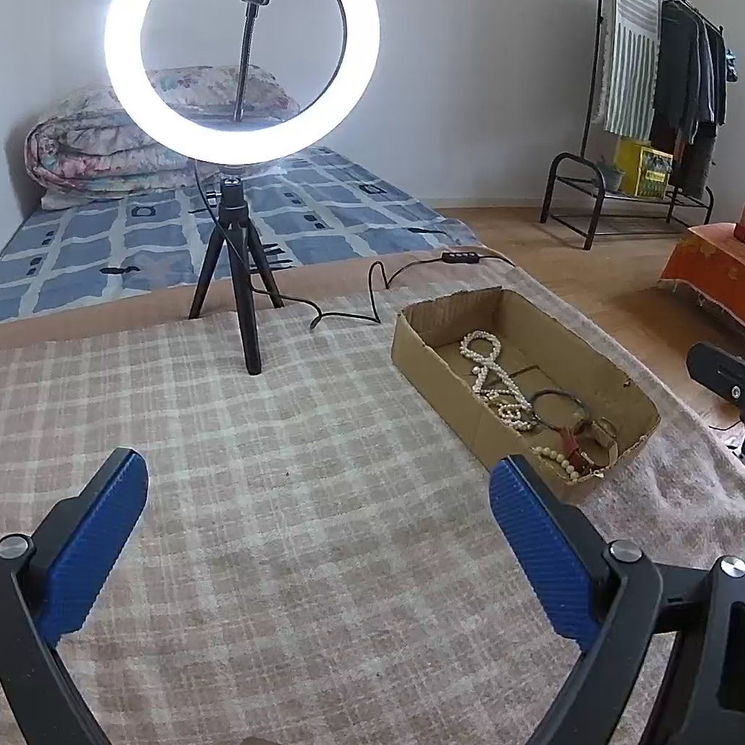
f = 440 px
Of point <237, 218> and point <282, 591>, point <237, 218> is higher.
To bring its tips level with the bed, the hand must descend 19.6cm.
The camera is 29.7cm above the bed.
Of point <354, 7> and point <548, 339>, point <548, 339> is lower.
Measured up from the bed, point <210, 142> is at 23.2cm.
